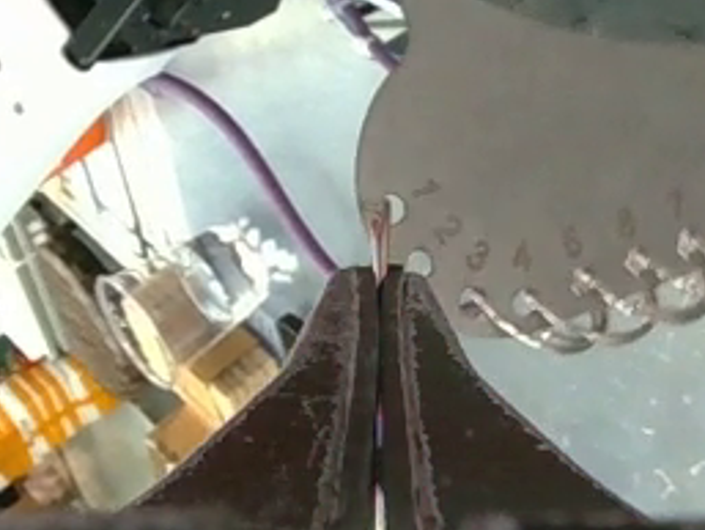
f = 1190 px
**Quick one: depth of the spot at [6, 86], in centimeters? Return JSON.**
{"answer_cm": 44.0}

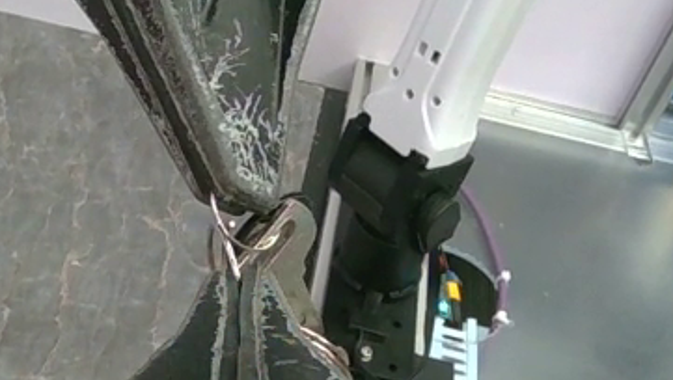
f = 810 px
**Quick one: depth of the spot at [480, 168], in centimeters? Return JSON.**
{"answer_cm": 78.0}

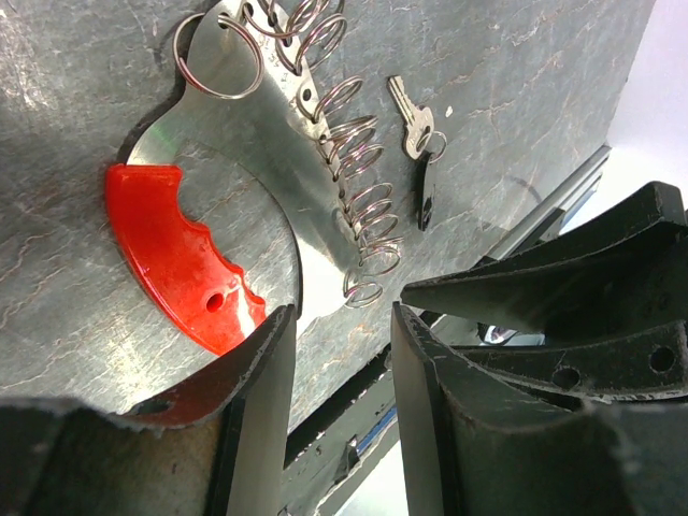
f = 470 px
**Quick one: depth of the spot at [495, 184], in centimeters? Return JSON.**
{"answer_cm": 35.4}

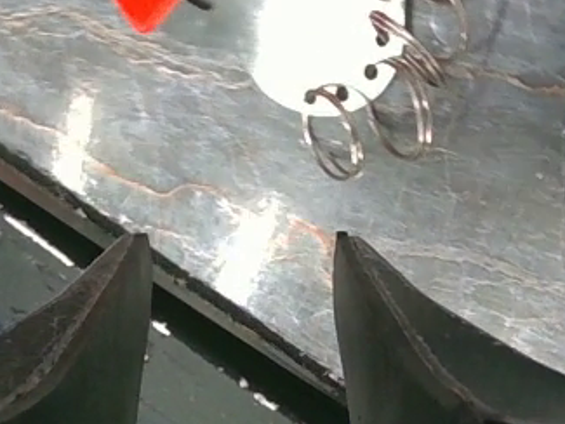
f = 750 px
**Quick one: depth of the spot at [40, 421], in centimeters? Return JSON.**
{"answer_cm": 7.0}

